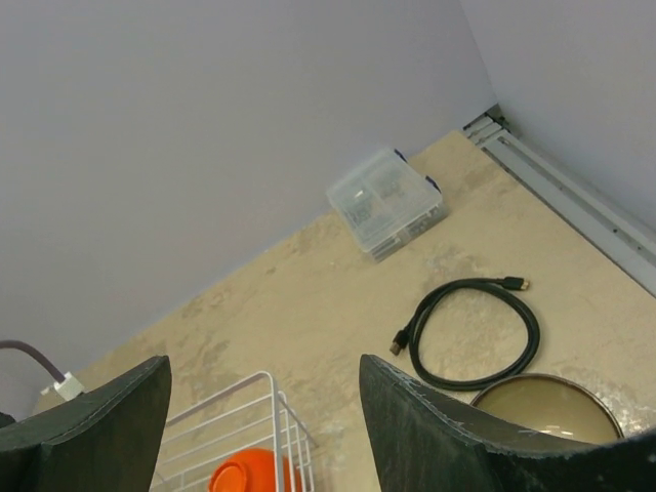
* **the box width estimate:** 14.0 cm
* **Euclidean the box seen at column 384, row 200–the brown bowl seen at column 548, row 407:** 39.3 cm
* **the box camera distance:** 69.5 cm
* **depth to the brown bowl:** 36.8 cm
